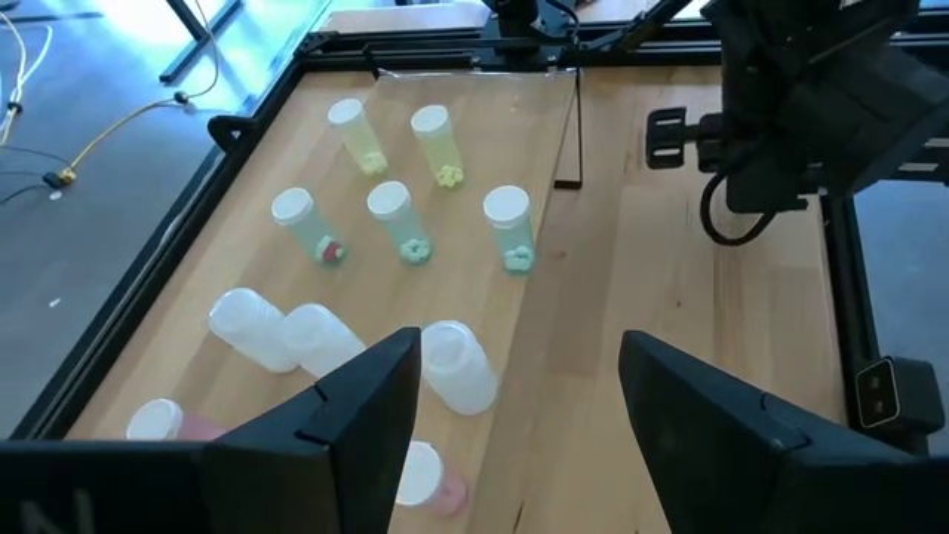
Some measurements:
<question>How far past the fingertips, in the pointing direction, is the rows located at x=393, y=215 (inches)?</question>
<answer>7.6 inches along the approach axis.</answer>
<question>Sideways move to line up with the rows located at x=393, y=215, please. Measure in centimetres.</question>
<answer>Should be 6.3 centimetres to the left.</answer>
